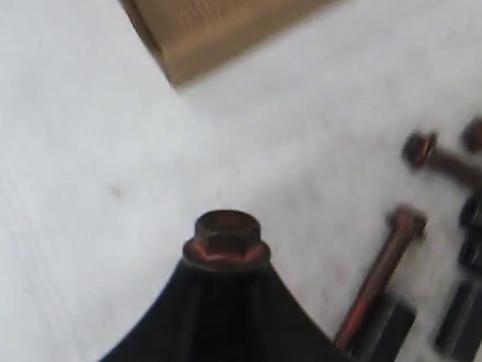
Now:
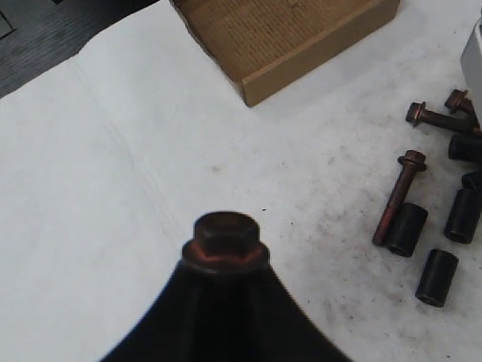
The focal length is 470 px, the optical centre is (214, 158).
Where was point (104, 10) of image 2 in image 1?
out of view
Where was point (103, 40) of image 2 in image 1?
out of view
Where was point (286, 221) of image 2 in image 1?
hidden
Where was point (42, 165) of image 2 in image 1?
out of view
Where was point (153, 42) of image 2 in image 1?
out of view
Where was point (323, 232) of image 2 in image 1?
hidden
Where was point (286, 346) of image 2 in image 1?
on the gripper
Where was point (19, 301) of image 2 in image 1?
out of view
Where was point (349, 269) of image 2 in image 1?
out of view
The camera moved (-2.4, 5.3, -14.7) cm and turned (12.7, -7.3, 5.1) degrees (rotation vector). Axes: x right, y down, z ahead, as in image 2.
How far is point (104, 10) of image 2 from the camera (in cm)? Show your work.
Match in image 1: out of view, so can't triangulate
Depth by eye ≈ 49.1 cm
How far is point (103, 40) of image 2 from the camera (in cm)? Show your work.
Match in image 1: out of view, so can't triangulate
Depth by eye ≈ 46.9 cm
